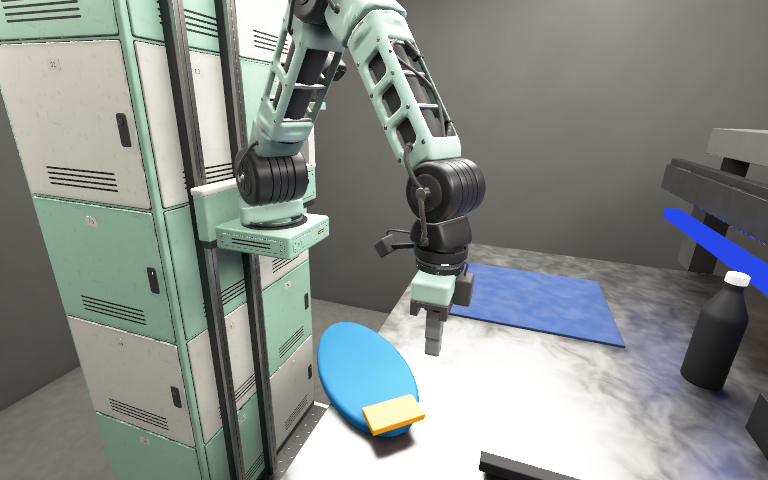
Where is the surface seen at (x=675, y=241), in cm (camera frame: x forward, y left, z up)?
(184.6, -142.4, -0.7)

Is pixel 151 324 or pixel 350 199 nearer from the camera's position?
pixel 151 324

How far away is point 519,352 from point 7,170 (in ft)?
6.822

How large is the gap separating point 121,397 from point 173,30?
0.880 m

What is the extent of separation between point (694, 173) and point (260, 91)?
1230 millimetres

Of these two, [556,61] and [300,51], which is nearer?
[300,51]

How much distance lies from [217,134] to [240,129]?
0.051 meters

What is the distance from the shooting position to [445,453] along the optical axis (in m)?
0.579

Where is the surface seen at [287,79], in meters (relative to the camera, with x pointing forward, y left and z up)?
(0.599, 0.153, 0.254)

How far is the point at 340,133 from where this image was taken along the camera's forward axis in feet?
7.385

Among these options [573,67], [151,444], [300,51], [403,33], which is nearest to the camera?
[403,33]

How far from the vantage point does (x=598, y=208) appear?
6.280 ft

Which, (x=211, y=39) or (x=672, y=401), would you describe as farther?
(x=211, y=39)

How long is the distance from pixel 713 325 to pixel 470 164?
608 millimetres

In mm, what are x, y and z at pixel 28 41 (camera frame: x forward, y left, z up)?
(702, 661, 369)

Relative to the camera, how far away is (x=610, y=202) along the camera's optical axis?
1.888 metres

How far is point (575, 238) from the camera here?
199.4cm

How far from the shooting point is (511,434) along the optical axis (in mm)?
616

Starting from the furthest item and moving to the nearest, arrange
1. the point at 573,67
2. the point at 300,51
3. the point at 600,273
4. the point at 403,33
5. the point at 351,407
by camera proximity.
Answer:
the point at 573,67
the point at 600,273
the point at 351,407
the point at 300,51
the point at 403,33

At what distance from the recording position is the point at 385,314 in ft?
8.253

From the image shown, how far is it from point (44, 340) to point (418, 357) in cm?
195.9

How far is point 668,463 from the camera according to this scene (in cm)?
57.2

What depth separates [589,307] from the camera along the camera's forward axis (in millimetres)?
1004
